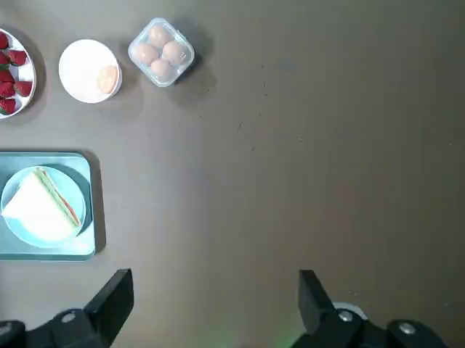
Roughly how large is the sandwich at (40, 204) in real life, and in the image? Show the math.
Real span ≈ 13.7 cm
Endpoints: (18, 189), (76, 228)
Span in the image = √((76 - 18)² + (228 - 189)²) = 70 px
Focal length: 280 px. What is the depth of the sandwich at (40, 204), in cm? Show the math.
Depth = focal length · real span / span in the image = 280 · 13.7 / 70 = 54.8 cm
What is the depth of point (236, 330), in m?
0.68
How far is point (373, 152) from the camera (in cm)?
60.0
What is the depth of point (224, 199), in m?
0.62
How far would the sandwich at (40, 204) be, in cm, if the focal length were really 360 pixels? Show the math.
Depth = focal length · real span / span in the image = 360 · 13.7 / 70 = 70.5 cm
